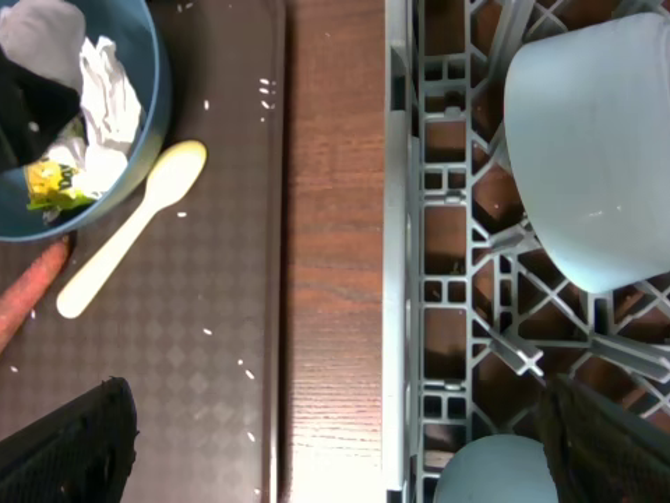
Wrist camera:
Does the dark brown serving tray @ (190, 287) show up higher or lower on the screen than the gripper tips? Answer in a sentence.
The dark brown serving tray @ (190, 287) is higher in the image.
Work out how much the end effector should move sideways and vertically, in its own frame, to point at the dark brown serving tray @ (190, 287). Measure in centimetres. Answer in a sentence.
The gripper should go 9.7 cm left and 8.4 cm down.
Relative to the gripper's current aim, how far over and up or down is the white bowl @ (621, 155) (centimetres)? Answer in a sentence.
You'd go 10.0 cm right and 3.6 cm up.
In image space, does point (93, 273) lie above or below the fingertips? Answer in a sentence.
In the camera image, point (93, 273) is above the fingertips.
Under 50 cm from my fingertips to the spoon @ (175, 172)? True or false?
true
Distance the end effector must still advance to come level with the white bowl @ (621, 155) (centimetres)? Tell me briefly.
About 8.2 cm, forward only.
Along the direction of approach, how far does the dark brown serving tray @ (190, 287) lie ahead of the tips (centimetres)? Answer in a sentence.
It's 20.4 cm.
